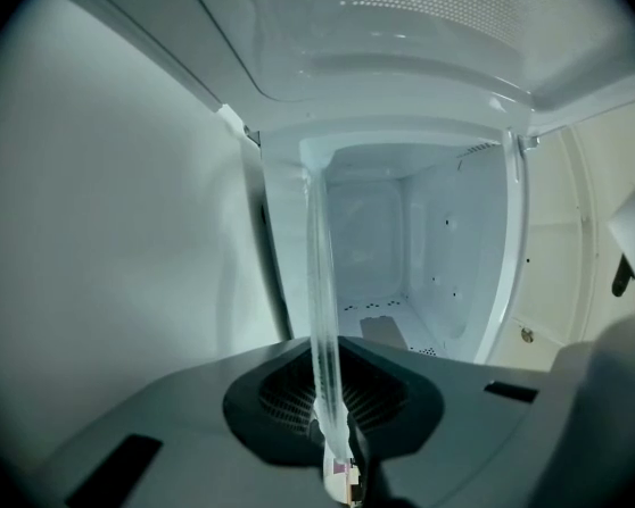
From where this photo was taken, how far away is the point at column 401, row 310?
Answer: 331 mm
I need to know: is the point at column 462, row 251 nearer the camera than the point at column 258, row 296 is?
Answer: no
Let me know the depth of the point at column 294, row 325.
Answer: 139 mm
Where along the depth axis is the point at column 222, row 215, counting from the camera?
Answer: 100 mm
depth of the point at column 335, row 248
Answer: 373 mm
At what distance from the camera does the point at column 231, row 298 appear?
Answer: 101 mm
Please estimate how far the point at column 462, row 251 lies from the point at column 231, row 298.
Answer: 263 mm
